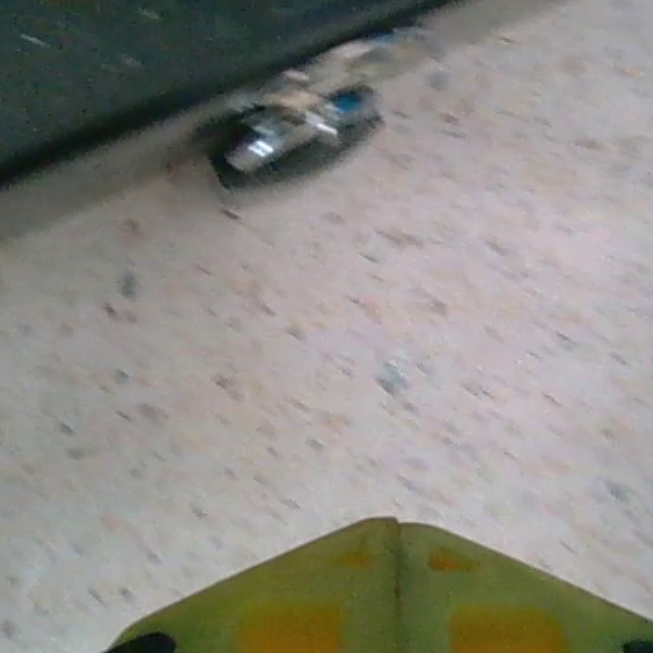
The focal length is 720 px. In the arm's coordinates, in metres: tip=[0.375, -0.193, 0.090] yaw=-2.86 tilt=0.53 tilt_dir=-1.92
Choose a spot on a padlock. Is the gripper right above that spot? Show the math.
Padlock: at (297, 133)
Spot straight below the gripper: (288, 429)
Offset right in the image ≈ 0.002 m
Offset up in the image ≈ 0.067 m
Image right, in the arm's axes = (cos(yaw), sin(yaw)) = (cos(-2.86), sin(-2.86)) = (-0.961, -0.278)
Image up, in the arm's axes = (-sin(yaw), cos(yaw)) = (0.278, -0.961)
Move = offset right * image right + offset up * image up = 0.002 * (-0.961, -0.278) + 0.067 * (0.278, -0.961) = (0.017, -0.065) m
New position = tip + move = (0.375, -0.193) + (0.017, -0.065) = (0.392, -0.258) m
Length of the move = sqrt(0.017^2 + (-0.065)^2) = 0.067 m
Lined up (within 0.02 m)? 0.067 >= 0.02, so no
